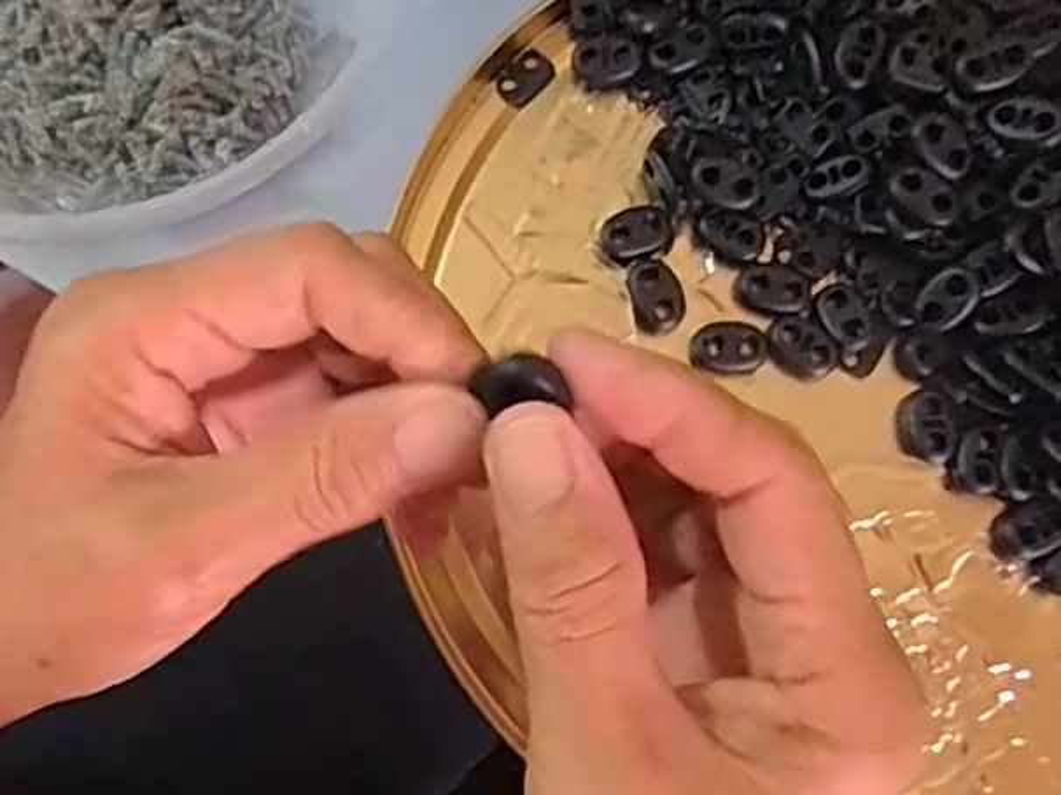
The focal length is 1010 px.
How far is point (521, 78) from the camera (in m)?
0.32
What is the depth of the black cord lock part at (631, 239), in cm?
30.9
